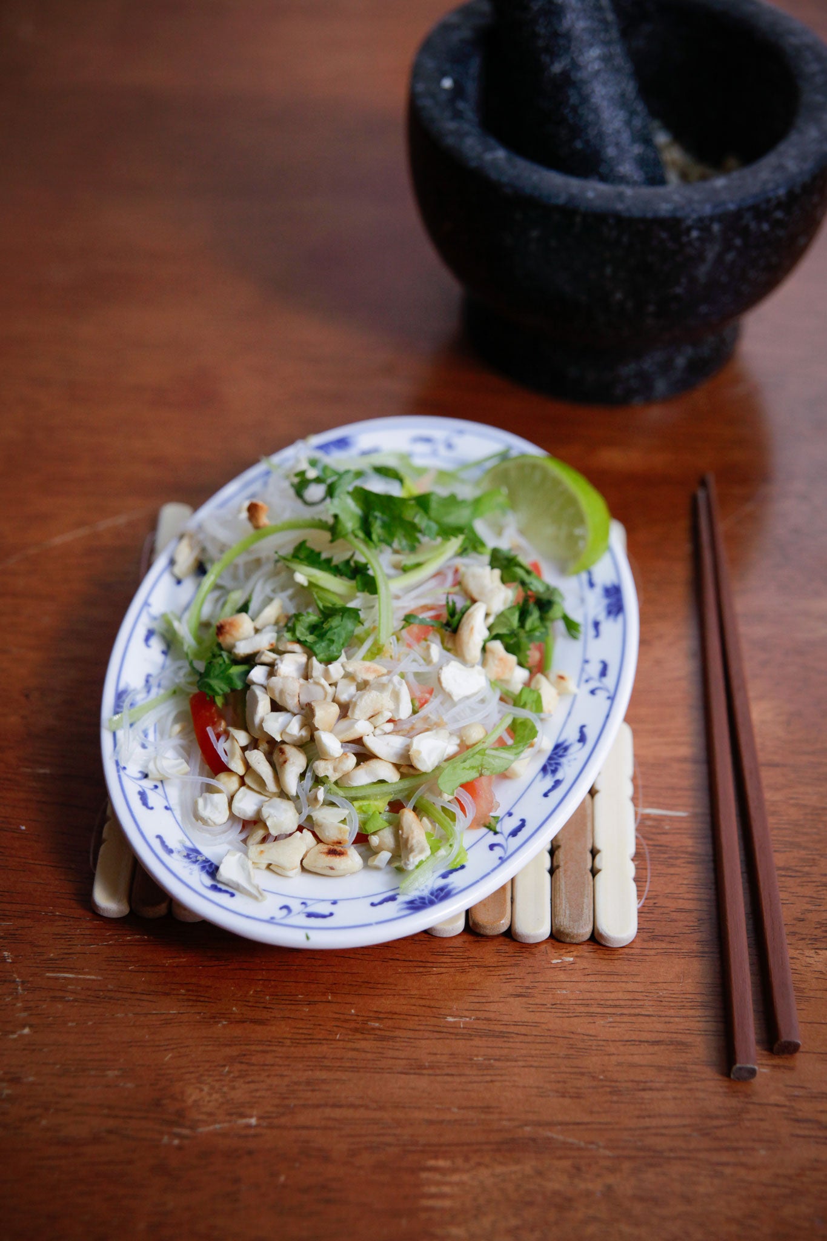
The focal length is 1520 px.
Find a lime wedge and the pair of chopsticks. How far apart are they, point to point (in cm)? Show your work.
Lime wedge: at (554, 509), depth ≈ 52.6 cm
Pair of chopsticks: at (724, 807), depth ≈ 48.4 cm
Offset across the image ≈ 11.0 cm
Depth offset = 52.6 - 48.4 = 4.2 cm
Straight-line distance = sqrt(offset across the image^2 + depth offset^2) = sqrt(11.0^2 + 4.2^2) = 11.8 cm
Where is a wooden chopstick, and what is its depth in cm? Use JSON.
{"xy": [724, 815], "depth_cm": 48.2}
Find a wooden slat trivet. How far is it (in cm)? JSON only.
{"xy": [615, 846], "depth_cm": 47.4}
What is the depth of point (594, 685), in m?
0.48
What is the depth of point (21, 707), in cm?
51.7
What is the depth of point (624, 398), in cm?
61.8
